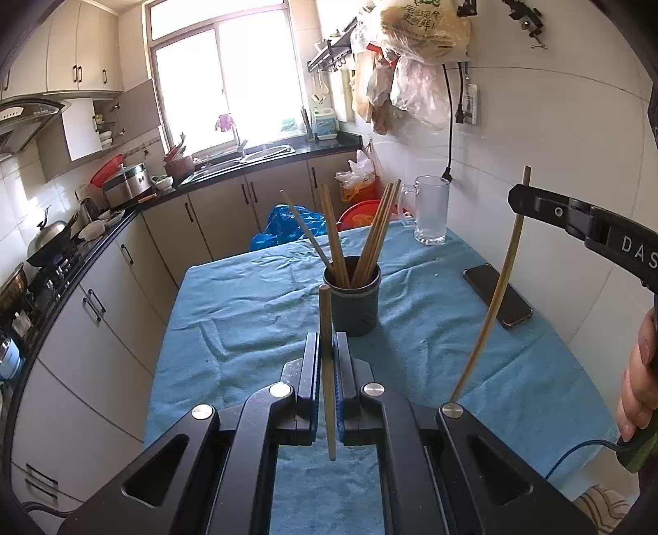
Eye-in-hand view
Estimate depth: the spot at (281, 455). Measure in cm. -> It's 25.0 centimetres away.
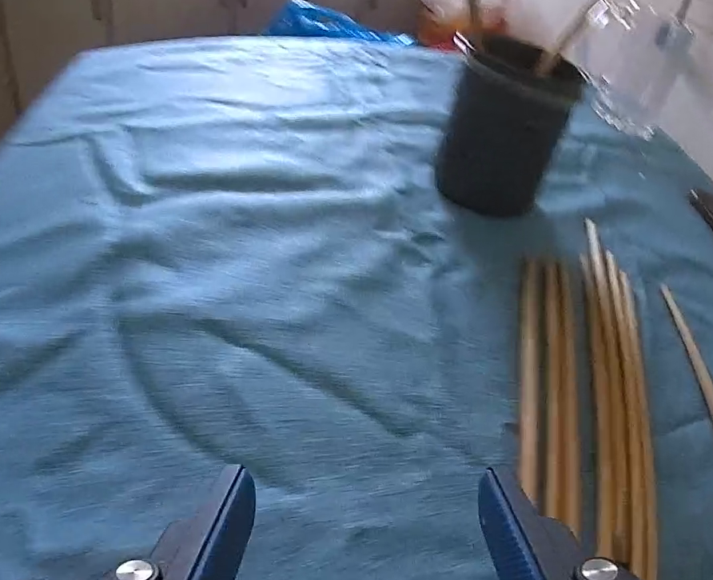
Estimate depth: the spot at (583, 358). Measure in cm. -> It's 23.2 centimetres away.
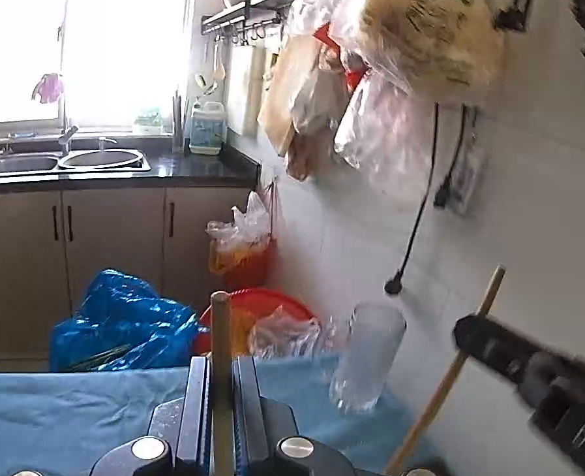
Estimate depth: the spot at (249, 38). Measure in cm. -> It's 147.9 centimetres away.
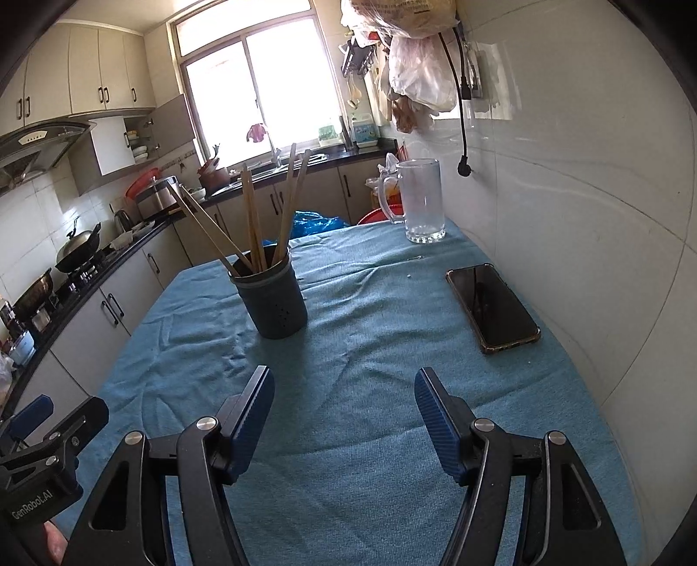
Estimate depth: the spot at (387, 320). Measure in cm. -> It's 33.7 centimetres away.
